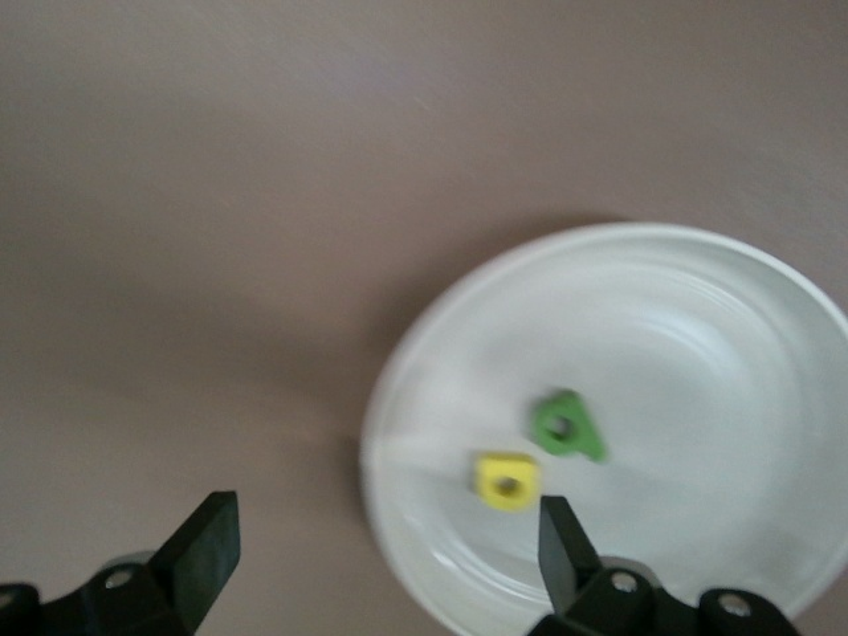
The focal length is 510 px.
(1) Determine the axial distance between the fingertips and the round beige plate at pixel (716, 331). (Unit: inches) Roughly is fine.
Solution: 2 in in the pointing direction.
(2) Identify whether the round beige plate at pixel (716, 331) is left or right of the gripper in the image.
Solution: Right for the round beige plate at pixel (716, 331).
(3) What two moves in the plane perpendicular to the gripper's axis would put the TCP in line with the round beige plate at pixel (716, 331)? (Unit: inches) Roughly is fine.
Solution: Move 5 in to the right and 2 in up.
